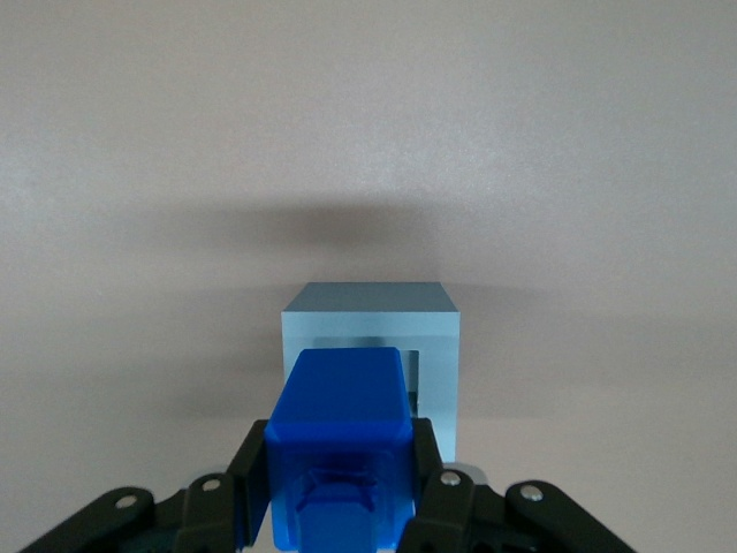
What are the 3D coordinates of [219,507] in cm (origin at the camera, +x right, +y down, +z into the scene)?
(-3.5, 5.2, 9.9)

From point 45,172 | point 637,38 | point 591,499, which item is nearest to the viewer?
point 637,38

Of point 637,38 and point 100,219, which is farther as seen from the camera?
point 100,219

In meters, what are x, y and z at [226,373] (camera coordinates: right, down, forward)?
(-0.105, 0.069, 0.315)

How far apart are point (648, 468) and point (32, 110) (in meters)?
0.491

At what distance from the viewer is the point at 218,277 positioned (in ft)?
0.994

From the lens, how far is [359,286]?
0.290 m

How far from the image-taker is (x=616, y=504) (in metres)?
0.325

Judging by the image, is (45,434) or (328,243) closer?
(328,243)

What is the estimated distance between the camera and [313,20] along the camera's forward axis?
275 mm

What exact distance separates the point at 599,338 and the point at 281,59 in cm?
28.1

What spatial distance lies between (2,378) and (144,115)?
0.217m

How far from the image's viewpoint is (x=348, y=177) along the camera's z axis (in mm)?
291

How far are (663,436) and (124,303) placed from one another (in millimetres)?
394

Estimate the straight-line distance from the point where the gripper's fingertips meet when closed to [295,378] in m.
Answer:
0.040

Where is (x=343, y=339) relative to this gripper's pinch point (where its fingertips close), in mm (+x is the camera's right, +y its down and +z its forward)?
(-5, -22, 71)

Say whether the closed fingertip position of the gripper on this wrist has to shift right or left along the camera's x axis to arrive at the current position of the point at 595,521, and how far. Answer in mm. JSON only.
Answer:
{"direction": "right", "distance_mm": 55}

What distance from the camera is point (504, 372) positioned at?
310 millimetres

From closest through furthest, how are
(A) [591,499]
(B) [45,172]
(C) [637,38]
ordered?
(C) [637,38], (B) [45,172], (A) [591,499]

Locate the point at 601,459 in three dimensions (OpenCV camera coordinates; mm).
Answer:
(165, 132, 319)

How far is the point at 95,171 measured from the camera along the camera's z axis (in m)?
0.293

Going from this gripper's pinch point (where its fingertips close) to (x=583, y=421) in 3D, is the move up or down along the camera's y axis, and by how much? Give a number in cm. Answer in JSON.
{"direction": "down", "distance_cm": 4.9}

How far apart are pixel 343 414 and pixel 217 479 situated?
53 millimetres

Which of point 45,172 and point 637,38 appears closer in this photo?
point 637,38

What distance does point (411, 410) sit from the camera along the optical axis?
0.772 feet

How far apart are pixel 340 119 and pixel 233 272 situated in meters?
0.124

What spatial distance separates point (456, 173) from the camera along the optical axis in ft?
0.947
